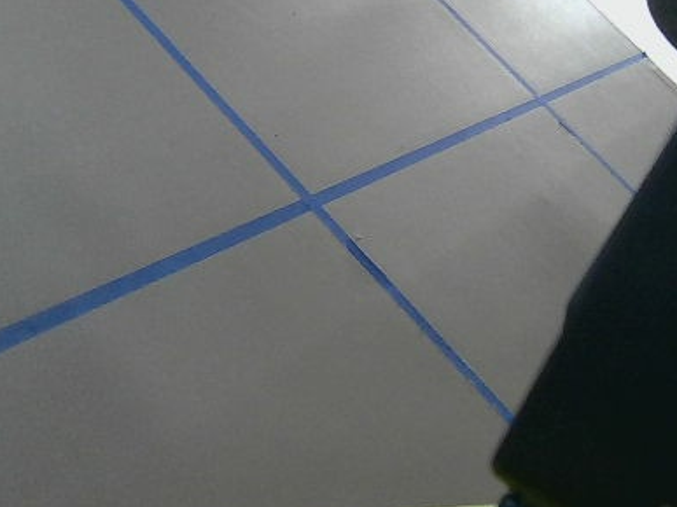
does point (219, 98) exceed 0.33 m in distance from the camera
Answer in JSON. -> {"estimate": true}
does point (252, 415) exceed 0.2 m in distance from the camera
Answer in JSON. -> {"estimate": true}
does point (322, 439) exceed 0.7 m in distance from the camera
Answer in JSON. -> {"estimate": false}
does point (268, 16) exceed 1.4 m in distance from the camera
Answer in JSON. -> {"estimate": false}
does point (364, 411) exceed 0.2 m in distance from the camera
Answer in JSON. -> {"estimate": true}
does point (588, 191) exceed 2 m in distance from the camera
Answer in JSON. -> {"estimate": false}
